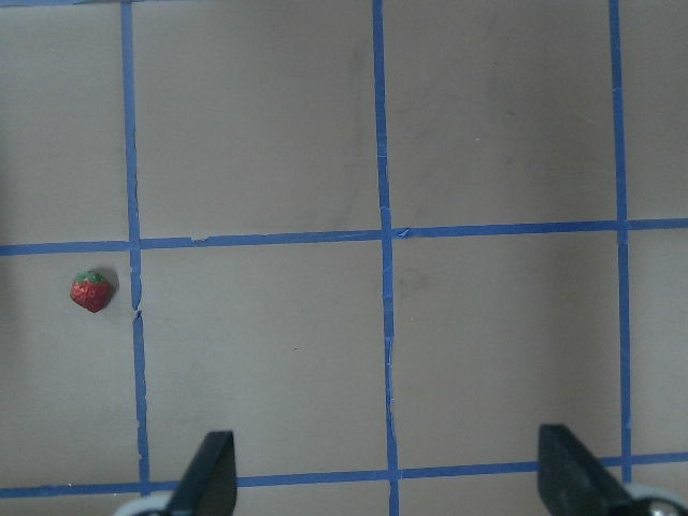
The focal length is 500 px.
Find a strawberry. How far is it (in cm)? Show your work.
Location: (89, 292)
Edges: (73, 281), (106, 298)
Apparent span = sqrt((106 - 73)^2 + (298 - 281)^2) = 37 px
Actual span ≈ 3.2 cm
Depth = focal length * actual span / apparent span = 500 * 3.2 / 37 = 43.2 cm
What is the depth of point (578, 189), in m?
0.491
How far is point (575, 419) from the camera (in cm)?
49.9
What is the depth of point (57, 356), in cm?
48.0
